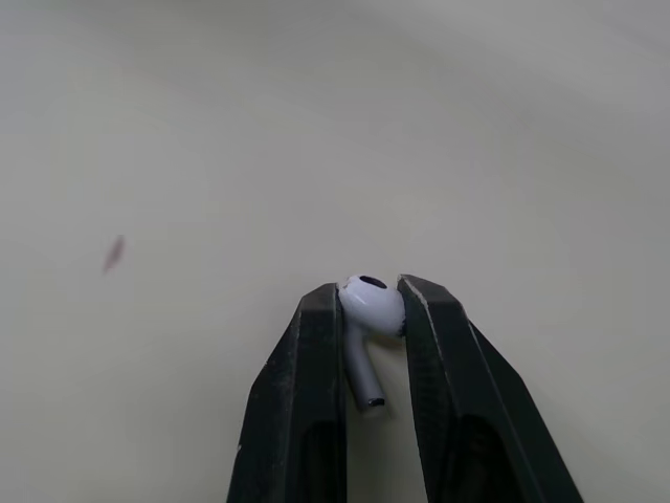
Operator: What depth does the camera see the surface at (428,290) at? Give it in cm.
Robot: 8
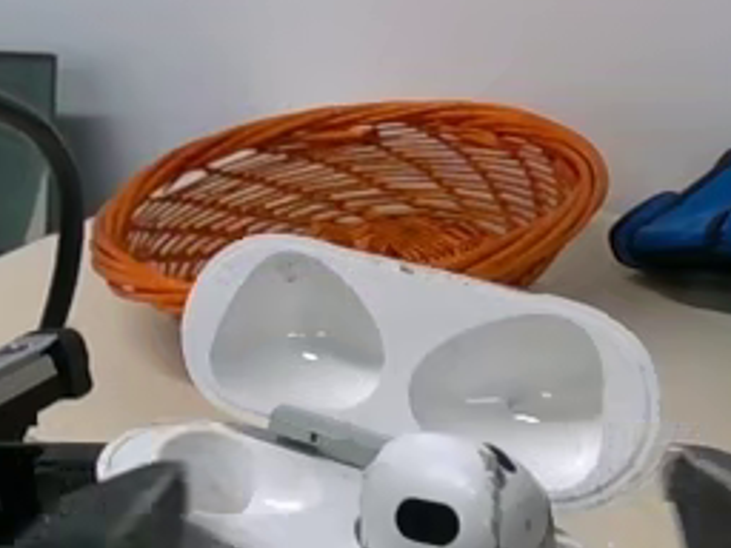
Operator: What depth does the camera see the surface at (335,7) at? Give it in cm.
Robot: 81
